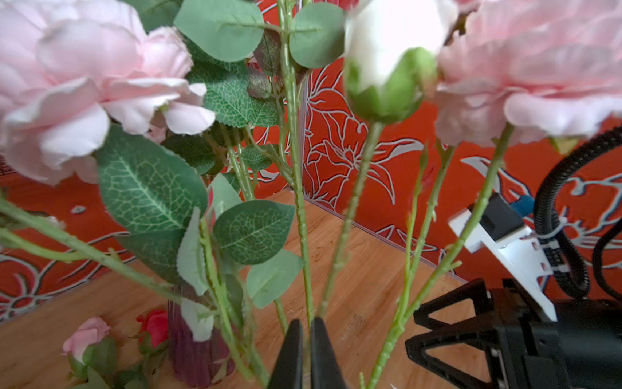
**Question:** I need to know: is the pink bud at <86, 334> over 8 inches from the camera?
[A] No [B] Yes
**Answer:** B

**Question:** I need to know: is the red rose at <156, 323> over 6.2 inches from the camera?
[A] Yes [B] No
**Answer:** A

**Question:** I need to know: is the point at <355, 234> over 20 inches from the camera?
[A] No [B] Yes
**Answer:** B

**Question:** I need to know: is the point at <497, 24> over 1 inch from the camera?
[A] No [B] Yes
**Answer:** B

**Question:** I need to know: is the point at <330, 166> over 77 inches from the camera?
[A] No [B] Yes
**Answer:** A

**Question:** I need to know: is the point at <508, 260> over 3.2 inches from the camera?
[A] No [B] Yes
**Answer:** B

